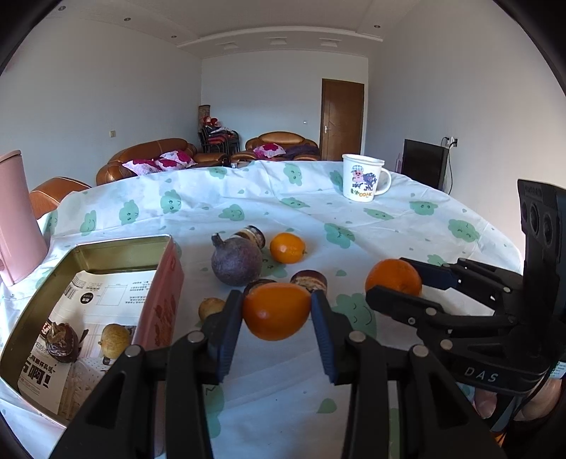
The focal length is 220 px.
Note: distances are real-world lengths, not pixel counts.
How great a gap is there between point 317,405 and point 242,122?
474.8cm

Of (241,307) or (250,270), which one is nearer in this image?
(241,307)

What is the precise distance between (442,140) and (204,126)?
4.014 meters

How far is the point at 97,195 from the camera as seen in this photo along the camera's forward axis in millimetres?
334

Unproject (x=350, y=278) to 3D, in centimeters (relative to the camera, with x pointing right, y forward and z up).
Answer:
(7.9, 22.3, -4.0)

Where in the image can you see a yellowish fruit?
[211, 307]

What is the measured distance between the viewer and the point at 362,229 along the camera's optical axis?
1.077 feet

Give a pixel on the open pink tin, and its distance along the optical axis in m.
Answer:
(161,282), 0.151 m

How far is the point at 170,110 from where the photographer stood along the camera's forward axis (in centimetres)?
297.2

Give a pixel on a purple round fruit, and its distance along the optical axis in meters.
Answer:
(236,263), 0.189 meters

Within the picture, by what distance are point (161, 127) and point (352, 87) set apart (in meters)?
3.715

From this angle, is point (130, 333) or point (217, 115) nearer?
point (130, 333)

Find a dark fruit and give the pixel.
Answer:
(62, 341)

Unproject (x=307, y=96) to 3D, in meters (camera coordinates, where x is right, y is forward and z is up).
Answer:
(0.608, 3.605, 2.928)

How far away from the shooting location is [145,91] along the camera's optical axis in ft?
7.386

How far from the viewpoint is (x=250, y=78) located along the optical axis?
3530 mm

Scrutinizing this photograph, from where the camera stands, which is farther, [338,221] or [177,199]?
[177,199]

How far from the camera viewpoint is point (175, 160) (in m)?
2.623

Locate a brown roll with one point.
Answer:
(254,236)

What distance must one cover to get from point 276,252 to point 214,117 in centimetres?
487.3

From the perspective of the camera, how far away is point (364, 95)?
3.408 meters

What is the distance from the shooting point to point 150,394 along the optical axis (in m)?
0.053
